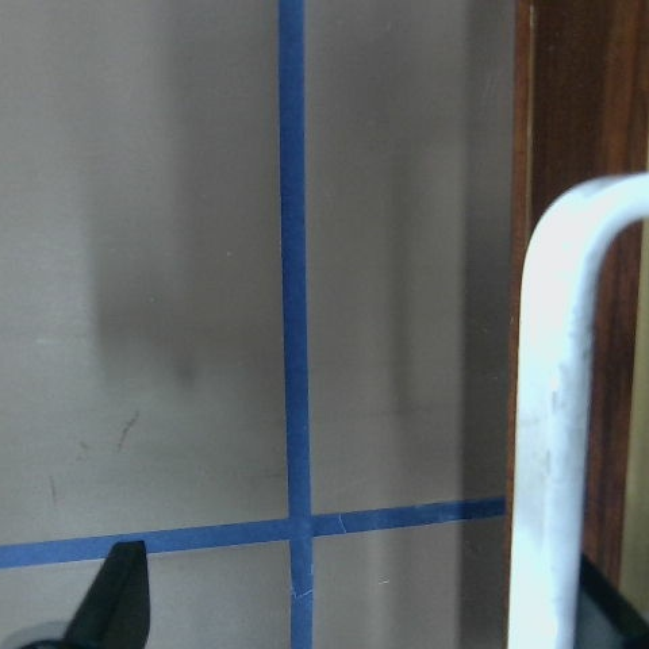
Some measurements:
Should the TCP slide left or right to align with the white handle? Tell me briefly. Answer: Easy: right.
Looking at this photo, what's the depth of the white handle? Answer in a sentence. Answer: I'd say 12.8 centimeters.
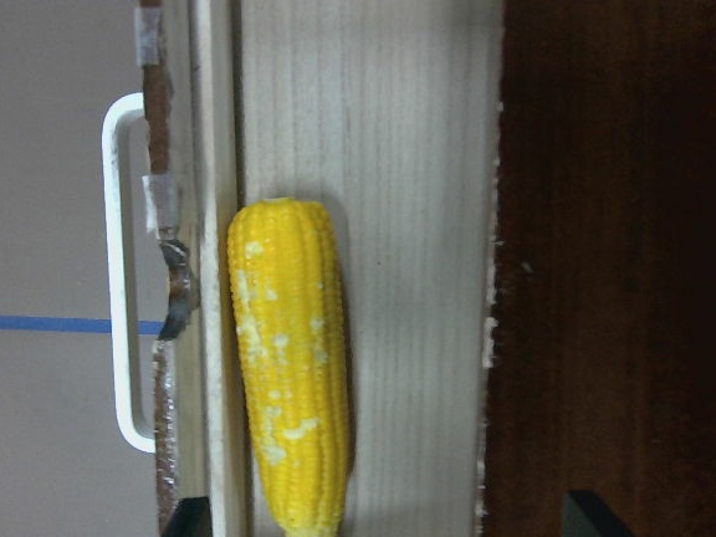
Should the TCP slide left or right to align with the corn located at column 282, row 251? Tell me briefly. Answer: Easy: left.
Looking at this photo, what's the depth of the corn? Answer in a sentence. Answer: I'd say 24.9 centimeters.
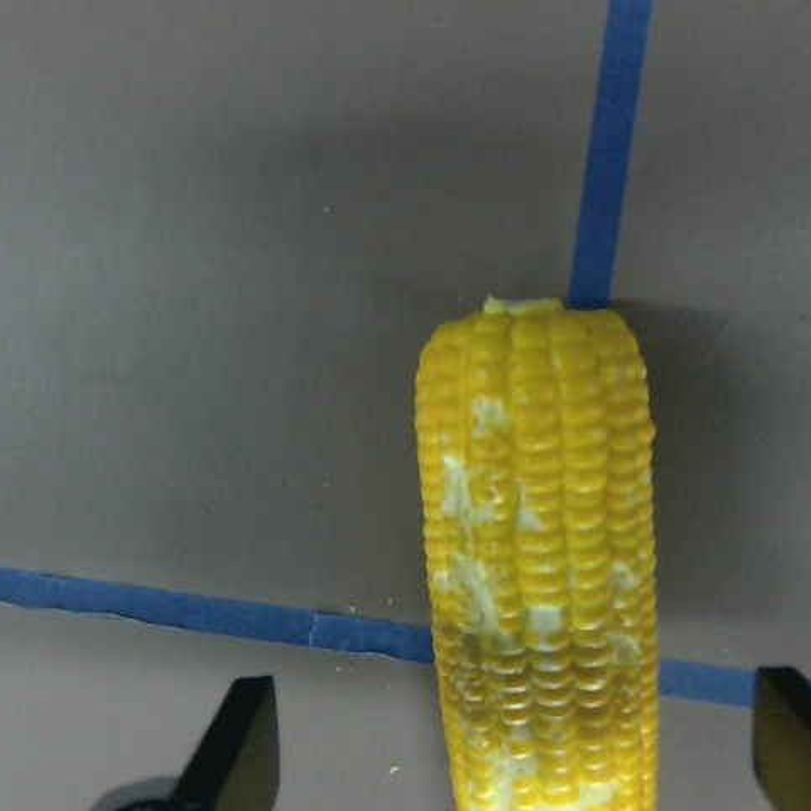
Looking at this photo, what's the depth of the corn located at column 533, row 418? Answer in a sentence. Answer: I'd say 14.5 centimeters.
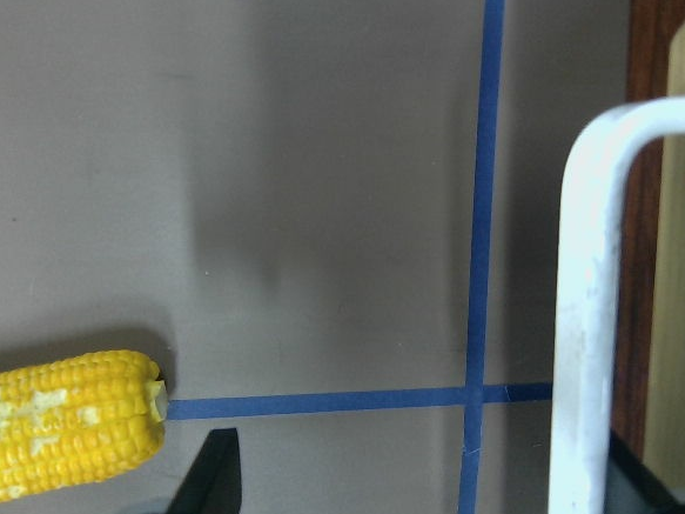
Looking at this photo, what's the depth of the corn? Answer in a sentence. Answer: I'd say 20.3 centimeters.
